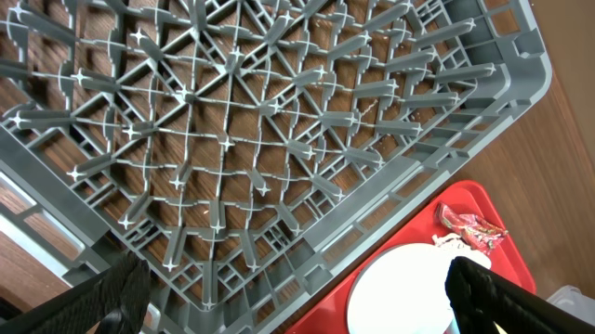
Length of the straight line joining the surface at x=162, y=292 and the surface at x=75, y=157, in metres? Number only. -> 0.170
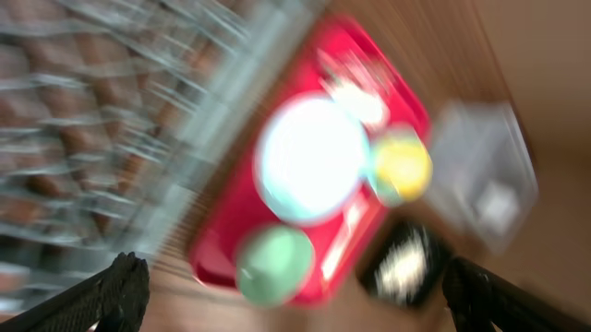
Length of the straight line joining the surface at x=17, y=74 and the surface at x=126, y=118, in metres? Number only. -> 0.086
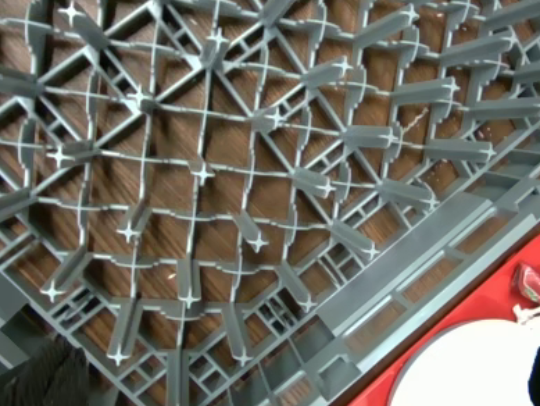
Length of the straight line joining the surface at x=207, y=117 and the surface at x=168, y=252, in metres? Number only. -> 0.107
